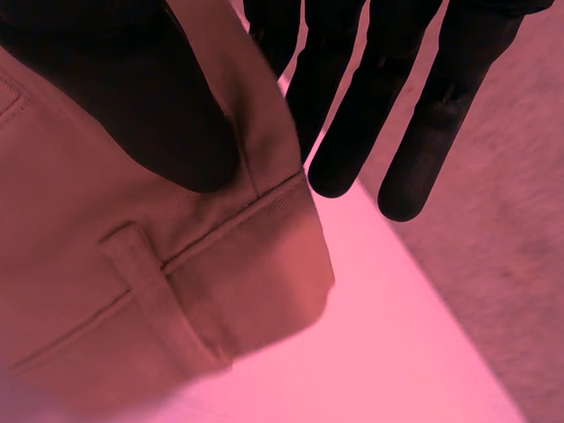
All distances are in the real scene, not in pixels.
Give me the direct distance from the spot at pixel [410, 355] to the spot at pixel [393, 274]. 12.9 cm
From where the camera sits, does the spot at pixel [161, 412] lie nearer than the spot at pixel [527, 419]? yes
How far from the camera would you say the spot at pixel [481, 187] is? 58.5 cm
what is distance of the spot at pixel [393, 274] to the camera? 55.9 cm
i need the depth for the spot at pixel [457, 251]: 62.2 cm
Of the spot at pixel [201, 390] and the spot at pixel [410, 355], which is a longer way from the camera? the spot at pixel [410, 355]
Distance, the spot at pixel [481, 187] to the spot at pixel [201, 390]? 51.5 cm
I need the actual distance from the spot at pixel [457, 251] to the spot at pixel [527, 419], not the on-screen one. 29.2 cm
